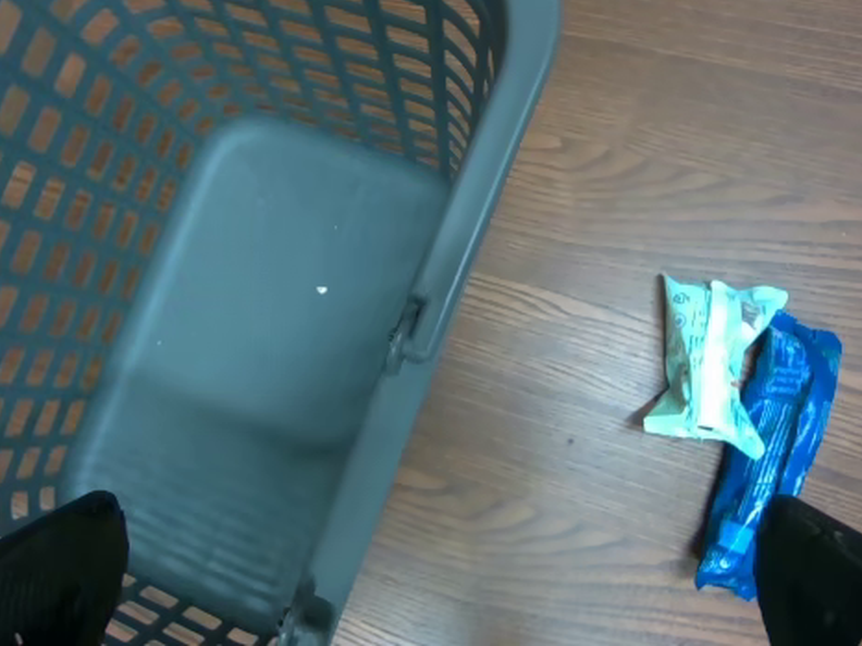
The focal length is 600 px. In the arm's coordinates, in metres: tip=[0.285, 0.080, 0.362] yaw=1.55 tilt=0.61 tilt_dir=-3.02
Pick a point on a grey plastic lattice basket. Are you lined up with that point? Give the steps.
Grey plastic lattice basket: at (487, 186)
Spot straight below the gripper: (480, 428)
Offset right in the picture: about 0.009 m
Offset up in the picture: about 0.089 m
Picture right, in the arm's axes = (cos(yaw), sin(yaw)) = (cos(1.55), sin(1.55)) = (0.021, 1.000)
Picture up, in the arm's axes = (-sin(yaw), cos(yaw)) = (-1.000, 0.021)
Move = offset right * picture right + offset up * picture up = 0.009 * (0.021, 1.000) + 0.089 * (-1.000, 0.021) = (-0.089, 0.011) m
New position = tip + move = (0.285, 0.080) + (-0.089, 0.011) = (0.196, 0.091) m
Distance to move = sqrt((-0.089)^2 + 0.011^2) = 0.090 m
Lined up (within 0.02 m)? 0.090 >= 0.02, so no
